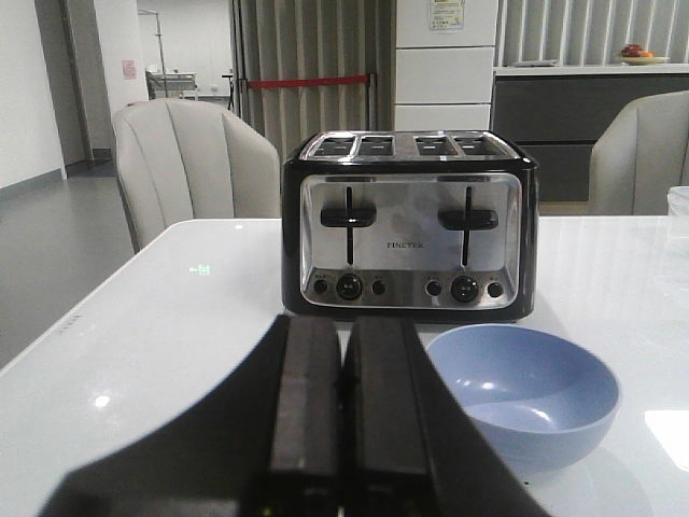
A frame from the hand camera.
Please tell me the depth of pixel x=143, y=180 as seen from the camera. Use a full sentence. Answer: The camera is separated from pixel x=143, y=180 by 1486 millimeters.
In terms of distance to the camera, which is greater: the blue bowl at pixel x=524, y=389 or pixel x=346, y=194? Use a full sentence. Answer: In terms of distance to the camera, between the blue bowl at pixel x=524, y=389 and pixel x=346, y=194 the larger belongs to pixel x=346, y=194.
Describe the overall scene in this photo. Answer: A black and silver toaster and a blue bowl sit on a glossy white table, with the dark gripper reaching in from the bottom of the view. Light-coloured padded chairs stand behind the table. In the background there are white and dark cabinets, a grey curtain with a red band in front of it, and some fruit on a counter.
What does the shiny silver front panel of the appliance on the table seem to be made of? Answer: Metal, likely stainless steel
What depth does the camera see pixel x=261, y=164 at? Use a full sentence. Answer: The z-distance from the camera to pixel x=261, y=164 is 1675 millimeters.
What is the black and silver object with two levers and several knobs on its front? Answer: A four-slot toaster
